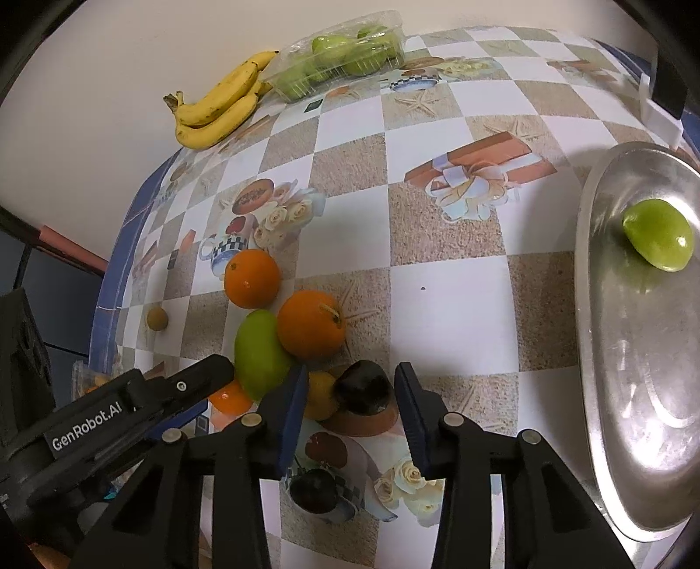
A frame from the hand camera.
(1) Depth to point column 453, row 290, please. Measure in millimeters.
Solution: 132
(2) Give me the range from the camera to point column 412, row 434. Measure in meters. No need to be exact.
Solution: 0.08
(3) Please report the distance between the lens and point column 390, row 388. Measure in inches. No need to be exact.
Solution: 5
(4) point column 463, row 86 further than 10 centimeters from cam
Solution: Yes.
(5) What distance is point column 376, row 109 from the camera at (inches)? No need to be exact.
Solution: 8
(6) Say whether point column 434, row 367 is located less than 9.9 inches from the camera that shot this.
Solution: Yes.
